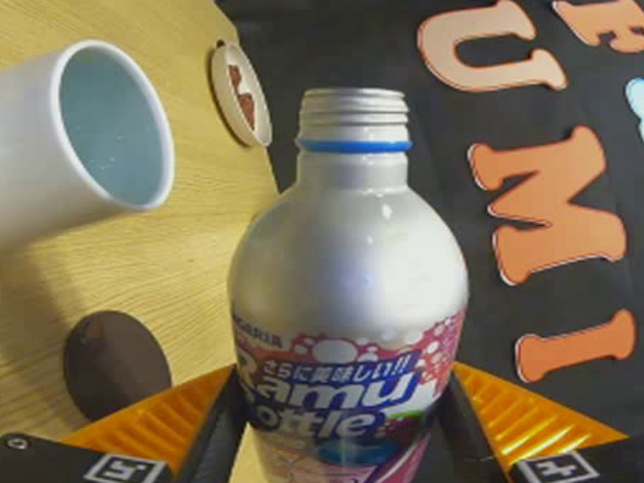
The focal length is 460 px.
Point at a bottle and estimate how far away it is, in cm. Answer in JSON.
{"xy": [348, 304], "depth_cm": 10.0}
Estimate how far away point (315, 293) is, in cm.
10.1
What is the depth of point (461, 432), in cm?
10.6
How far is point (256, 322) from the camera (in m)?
0.109
